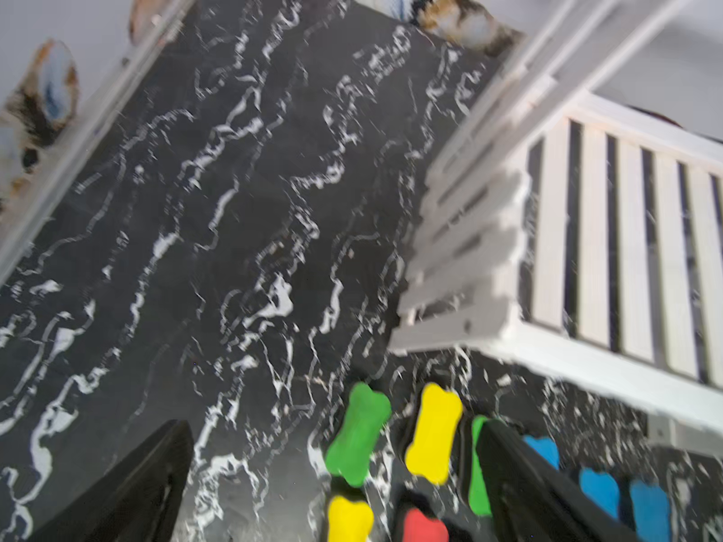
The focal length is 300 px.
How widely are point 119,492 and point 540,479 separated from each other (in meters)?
0.095

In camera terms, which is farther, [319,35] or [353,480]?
[319,35]

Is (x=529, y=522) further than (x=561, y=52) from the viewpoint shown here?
No

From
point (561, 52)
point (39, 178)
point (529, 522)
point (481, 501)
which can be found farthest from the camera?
point (39, 178)

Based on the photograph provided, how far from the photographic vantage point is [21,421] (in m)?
0.223

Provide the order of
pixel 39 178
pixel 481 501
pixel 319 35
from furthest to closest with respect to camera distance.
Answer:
1. pixel 319 35
2. pixel 39 178
3. pixel 481 501

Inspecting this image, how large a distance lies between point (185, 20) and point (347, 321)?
405 mm

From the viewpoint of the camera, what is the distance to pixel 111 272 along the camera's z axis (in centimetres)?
26.6

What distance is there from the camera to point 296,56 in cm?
38.0

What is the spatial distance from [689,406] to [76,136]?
563mm

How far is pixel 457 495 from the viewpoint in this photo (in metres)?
0.286

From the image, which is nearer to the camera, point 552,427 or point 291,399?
point 291,399

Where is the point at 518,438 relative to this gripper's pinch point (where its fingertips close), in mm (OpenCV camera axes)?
(48, -8, -13)

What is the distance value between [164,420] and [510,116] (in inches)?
13.67

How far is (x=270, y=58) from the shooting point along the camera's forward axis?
0.372 meters

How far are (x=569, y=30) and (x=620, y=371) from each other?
179 mm

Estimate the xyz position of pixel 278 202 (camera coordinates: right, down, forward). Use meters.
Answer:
(-0.092, -0.070, 0.322)

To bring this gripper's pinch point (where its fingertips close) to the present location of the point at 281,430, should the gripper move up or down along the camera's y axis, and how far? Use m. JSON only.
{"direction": "down", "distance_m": 0.083}

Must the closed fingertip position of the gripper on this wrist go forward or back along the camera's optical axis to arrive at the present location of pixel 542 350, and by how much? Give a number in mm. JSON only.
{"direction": "forward", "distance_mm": 82}

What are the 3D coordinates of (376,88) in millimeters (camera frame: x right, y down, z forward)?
(17, -223, 393)

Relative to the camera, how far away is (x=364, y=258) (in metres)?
0.327

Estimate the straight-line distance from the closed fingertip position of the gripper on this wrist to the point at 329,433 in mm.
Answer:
201

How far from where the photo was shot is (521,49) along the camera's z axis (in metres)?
0.224

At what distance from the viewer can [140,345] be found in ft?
0.842

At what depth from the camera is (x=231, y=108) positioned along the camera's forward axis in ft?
1.118

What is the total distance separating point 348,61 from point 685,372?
429mm

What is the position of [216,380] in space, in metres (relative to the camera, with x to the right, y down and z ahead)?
(-0.132, 0.091, 0.264)
